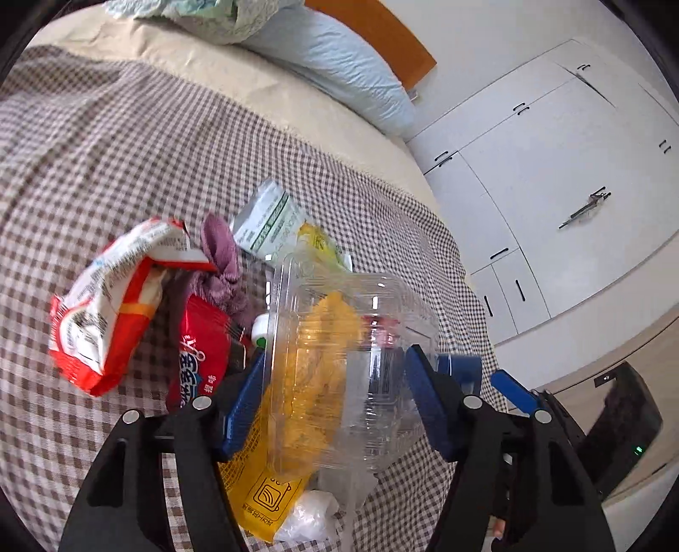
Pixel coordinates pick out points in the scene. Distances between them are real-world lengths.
The estimated distance from pixel (301, 199) to pixel (430, 71) is 181.3 centimeters.
The camera sees pixel (430, 71) at a depth of 130.2 centimeters.
Along the camera's viewing axis, pixel (494, 183) is 131.8 centimeters out.
When pixel (301, 199) and pixel (259, 226) are compared by distance to the camera, the closer is pixel (259, 226).
The distance of pixel (197, 86) from pixel (439, 446) is about 55.3 centimeters.
Comparing pixel (197, 86) with pixel (430, 111), the object at greater depth is pixel (430, 111).
